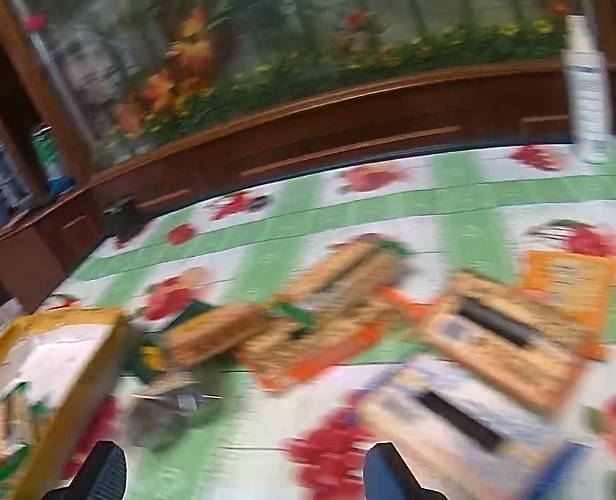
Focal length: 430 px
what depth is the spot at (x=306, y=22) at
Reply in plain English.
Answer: The image puts the spot at (x=306, y=22) at a depth of 44.0 in.
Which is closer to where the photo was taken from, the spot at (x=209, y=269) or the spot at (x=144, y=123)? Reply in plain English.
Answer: Of the spot at (x=144, y=123) and the spot at (x=209, y=269), the one nearer the lens is the spot at (x=209, y=269).
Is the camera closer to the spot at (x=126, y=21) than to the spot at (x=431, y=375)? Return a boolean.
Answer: False
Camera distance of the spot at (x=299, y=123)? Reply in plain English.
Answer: The camera sees the spot at (x=299, y=123) at a depth of 47.6 in.
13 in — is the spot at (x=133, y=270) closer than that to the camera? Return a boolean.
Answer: False
